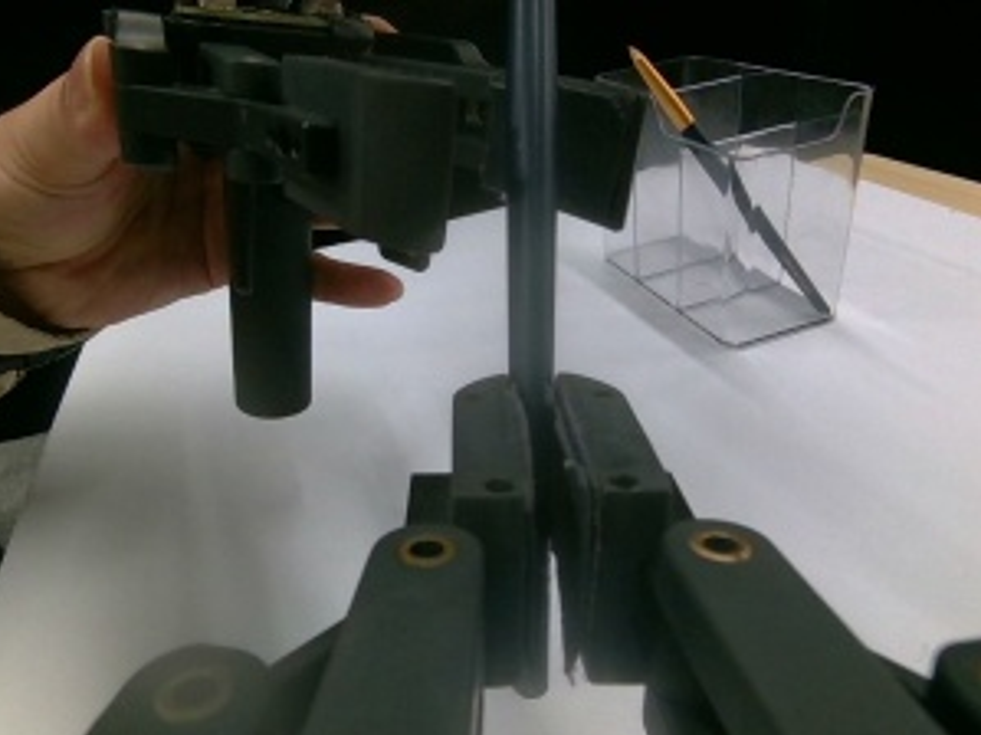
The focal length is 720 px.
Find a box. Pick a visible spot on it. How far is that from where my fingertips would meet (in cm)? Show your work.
Where the fingertips would meet: pixel (527, 434), depth ≈ 11.2 cm
Box: pixel (730, 241), depth ≈ 29.5 cm
Forward = object depth - fingertip depth = 29.5 - 11.2 = 18.3 cm
Right of the fingertips ≈ 9.8 cm
Down from the fingertips ≈ -6.9 cm
Total distance = √(forward² + right² + down²) = √(18.3² + 9.8² + (-6.9)²) = 21.9 cm
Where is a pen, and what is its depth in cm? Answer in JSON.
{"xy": [674, 106], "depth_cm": 29.4}
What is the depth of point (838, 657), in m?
0.054
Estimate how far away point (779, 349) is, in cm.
31.1
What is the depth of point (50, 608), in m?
0.241
